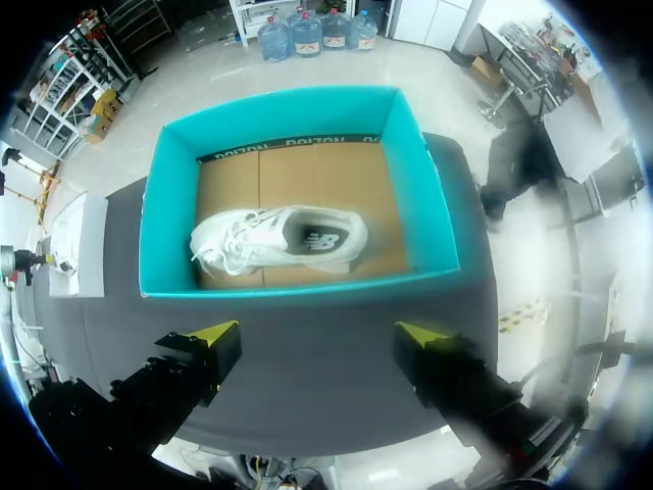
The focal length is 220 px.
**What's the depth to the point at 454,148 (inches)?**
16.0

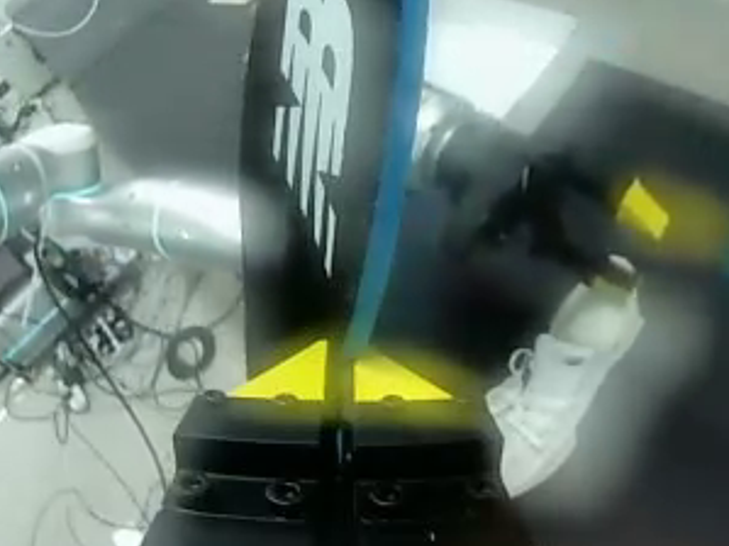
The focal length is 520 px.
**What's the depth to the point at 25,340 (inches)?**
68.6

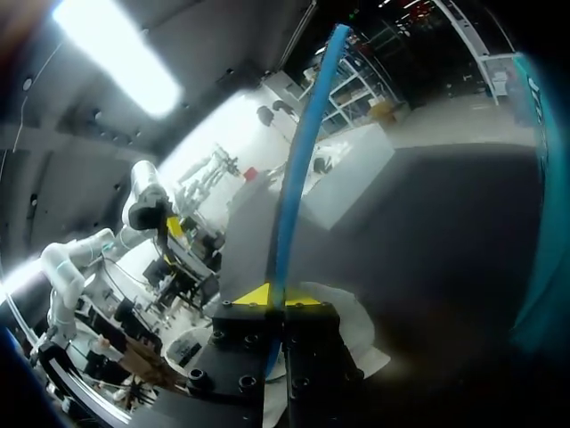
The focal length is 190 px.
**What's the depth to the point at 397,90 (inches)?**
92.4

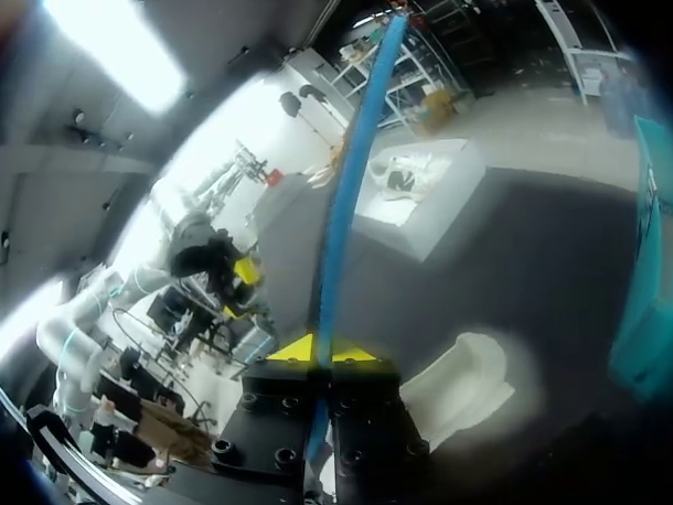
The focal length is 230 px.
**What's the depth to the point at 414,440 (inches)?**
2.0

